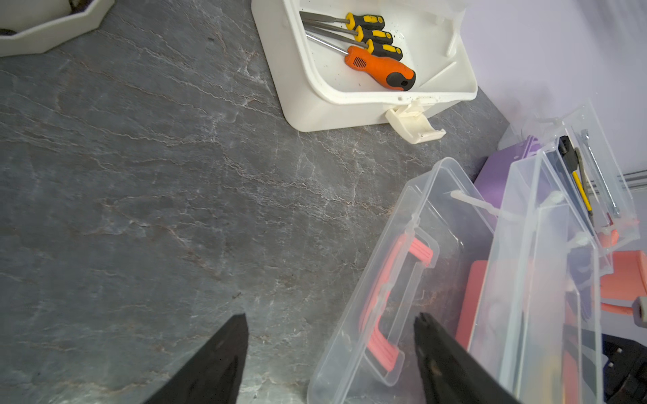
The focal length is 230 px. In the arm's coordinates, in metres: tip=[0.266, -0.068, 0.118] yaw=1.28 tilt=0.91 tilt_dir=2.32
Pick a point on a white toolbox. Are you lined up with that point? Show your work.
White toolbox: at (329, 96)
Going straight down, the gripper lands at: (254, 299)
Offset right in the picture ≈ 0.022 m
Offset up in the picture ≈ 0.136 m
Picture right, in the arm's axes = (cos(yaw), sin(yaw)) = (cos(1.28), sin(1.28)) = (0.287, 0.958)
Picture up, in the arm's axes = (-sin(yaw), cos(yaw)) = (-0.958, 0.287)
Move = offset right × picture right + offset up × picture up = 0.022 × (0.287, 0.958) + 0.136 × (-0.958, 0.287) = (-0.124, 0.060) m
New position = tip + move = (0.266, -0.068) + (-0.124, 0.060) = (0.142, -0.008) m
Distance to move = √((-0.124)² + 0.060²) = 0.138 m
Lined up (within 0.02 m)? 0.138 ≥ 0.02, so no
